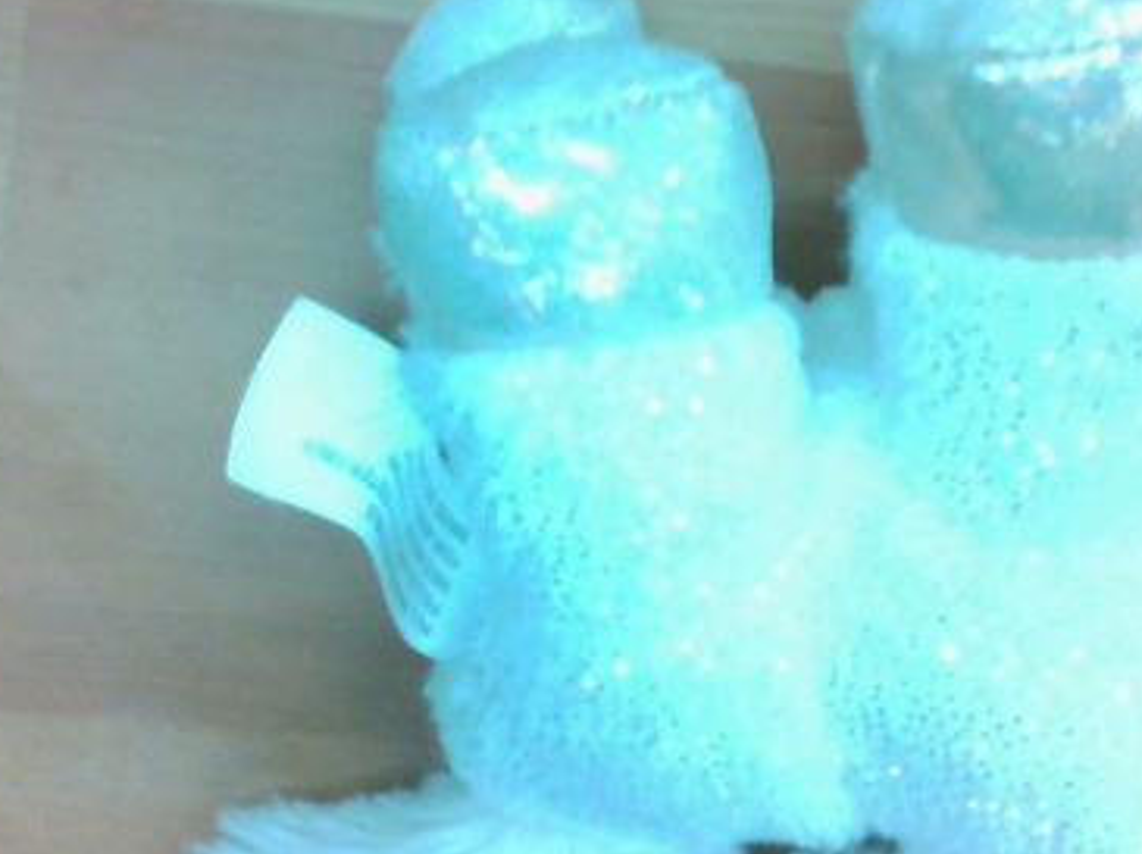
The small white tag is approximately 20 millimetres in width.
